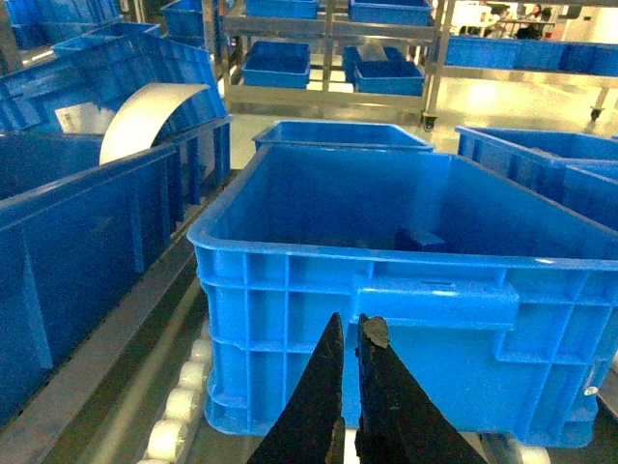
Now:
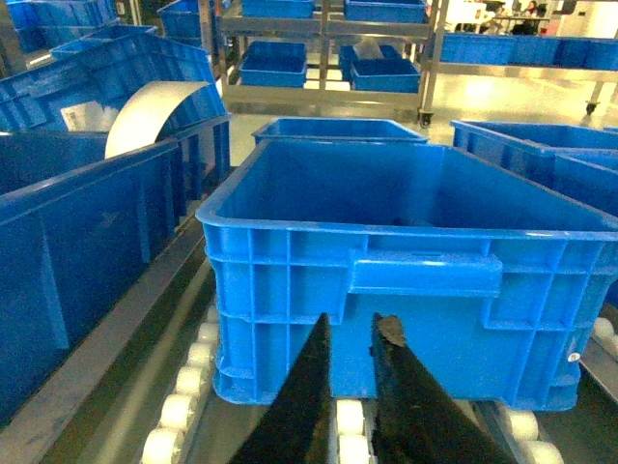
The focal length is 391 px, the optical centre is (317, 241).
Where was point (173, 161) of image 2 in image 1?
[170, 166]
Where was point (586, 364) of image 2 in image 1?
[604, 398]
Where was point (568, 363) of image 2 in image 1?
[584, 397]
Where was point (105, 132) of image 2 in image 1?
[101, 135]
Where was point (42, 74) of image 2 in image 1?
[35, 74]
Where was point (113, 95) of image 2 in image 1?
[110, 96]
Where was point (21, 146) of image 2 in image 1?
[15, 148]
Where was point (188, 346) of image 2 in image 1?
[180, 365]
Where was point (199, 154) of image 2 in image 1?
[198, 157]
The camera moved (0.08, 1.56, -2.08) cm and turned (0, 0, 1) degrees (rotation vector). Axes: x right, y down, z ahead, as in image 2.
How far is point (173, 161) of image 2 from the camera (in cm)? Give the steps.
Match in image 1: (170, 166)
Lens distortion: small
Without the rotation = (170, 166) rotated by (0, 0, -1) degrees = (169, 169)
Parallax in y = 169 - 161 = 8 px, too small to triangulate
Depth ≈ 64.0 cm
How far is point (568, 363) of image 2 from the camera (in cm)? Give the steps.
Match in image 1: (584, 397)
Lens distortion: small
Without the rotation = (584, 397) rotated by (0, 0, -1) degrees = (587, 392)
Parallax in y = 392 - 363 = 29 px
Pixels from centre = 392 - 241 = 151 px
Depth = (focal length · move down - pixels from centre · move ahead) / parallax = (391 · 1.56 - 151 · (-2.08)) / 29 = (609.96 - (-314.08)) / 29 = 924.04 / 29 = 31.9 cm
